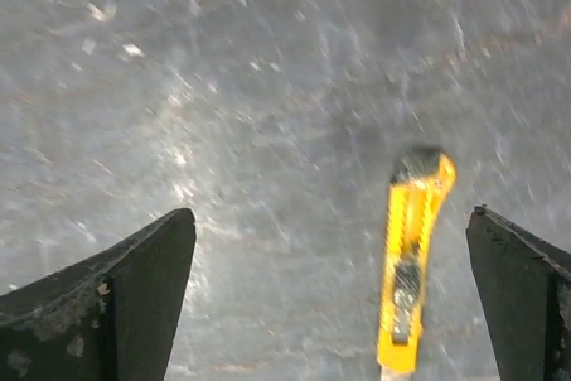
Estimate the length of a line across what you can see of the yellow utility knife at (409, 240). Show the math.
Physical size ≈ 14.2 cm
Edge pixels: (380, 379), (429, 147)
Size in the image = √((429 − 380)² + (379 − 147)²) = 237 px
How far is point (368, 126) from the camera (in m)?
0.263
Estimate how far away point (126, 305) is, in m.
0.101
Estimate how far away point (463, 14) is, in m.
0.252
